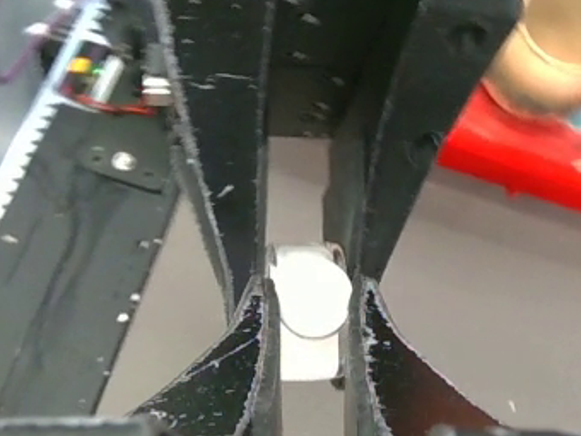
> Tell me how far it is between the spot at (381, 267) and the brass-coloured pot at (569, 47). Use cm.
42.5
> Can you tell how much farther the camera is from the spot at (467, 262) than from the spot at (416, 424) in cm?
44.8
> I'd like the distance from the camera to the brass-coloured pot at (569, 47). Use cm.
51.9
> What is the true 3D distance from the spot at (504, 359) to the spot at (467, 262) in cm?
8.0
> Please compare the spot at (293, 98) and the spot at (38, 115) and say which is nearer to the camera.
spot at (293, 98)
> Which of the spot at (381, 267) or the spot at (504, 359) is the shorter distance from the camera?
spot at (381, 267)
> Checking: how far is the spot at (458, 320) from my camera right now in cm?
50.7
